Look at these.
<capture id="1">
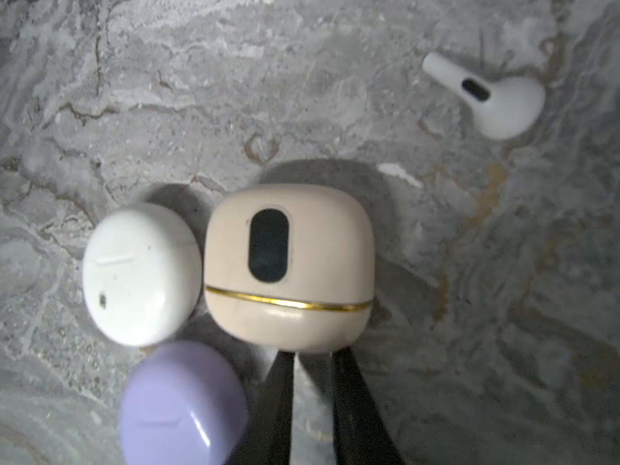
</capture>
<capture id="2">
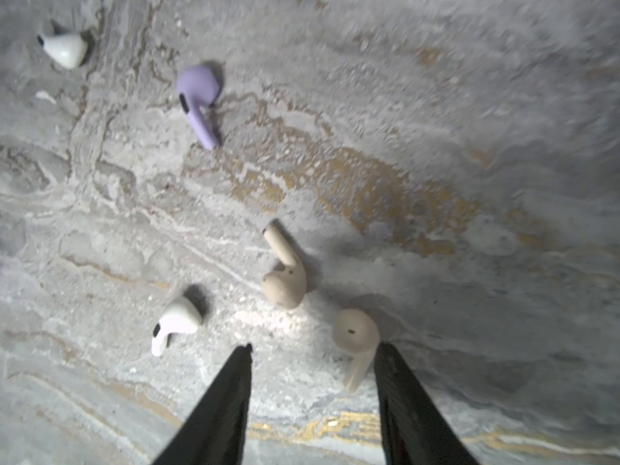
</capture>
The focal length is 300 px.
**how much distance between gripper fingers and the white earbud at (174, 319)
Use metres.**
0.066 m

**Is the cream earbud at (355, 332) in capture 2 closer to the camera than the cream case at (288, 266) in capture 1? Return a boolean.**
False

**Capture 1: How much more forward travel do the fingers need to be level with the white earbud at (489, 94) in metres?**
0.013 m

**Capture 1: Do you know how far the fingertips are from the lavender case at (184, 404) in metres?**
0.042 m

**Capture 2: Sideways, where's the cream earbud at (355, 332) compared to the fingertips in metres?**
0.017 m right

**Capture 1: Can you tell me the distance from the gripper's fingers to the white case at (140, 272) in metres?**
0.065 m

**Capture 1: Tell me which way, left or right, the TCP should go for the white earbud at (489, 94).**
Right

